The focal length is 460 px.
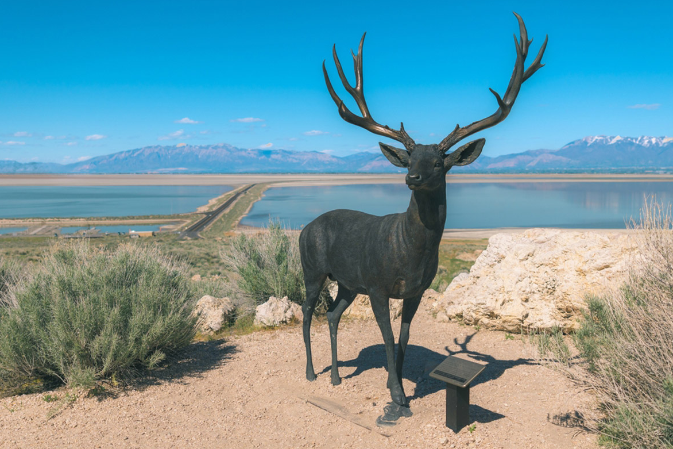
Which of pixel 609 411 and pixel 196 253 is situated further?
pixel 196 253

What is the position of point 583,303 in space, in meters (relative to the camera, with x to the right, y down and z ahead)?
(3.64, 1.16, 6.79)

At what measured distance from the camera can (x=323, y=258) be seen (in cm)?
576

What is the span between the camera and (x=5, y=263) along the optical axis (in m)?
9.40

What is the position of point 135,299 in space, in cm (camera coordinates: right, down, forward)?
(-267, 99, 608)

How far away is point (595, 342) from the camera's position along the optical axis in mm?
4730

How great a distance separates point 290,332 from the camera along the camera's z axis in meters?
8.06

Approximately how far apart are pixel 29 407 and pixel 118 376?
92cm

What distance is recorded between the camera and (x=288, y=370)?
641 cm

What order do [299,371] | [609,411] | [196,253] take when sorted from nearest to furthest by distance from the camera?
[609,411], [299,371], [196,253]

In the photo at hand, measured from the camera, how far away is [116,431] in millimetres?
4649

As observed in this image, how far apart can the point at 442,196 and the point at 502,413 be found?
8.15 ft

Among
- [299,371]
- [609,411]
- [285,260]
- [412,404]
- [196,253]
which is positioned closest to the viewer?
[609,411]

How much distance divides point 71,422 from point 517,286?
21.2ft

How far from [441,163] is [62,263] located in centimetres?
625

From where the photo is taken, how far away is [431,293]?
392 inches

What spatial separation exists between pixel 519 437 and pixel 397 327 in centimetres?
395

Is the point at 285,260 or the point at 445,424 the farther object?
the point at 285,260

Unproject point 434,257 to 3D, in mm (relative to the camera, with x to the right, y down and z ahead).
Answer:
(1000, 341, 4708)

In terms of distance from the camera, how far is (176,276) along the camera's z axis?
7.71m

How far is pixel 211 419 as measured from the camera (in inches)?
196

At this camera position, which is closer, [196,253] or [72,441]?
[72,441]

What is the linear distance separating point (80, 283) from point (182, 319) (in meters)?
1.39
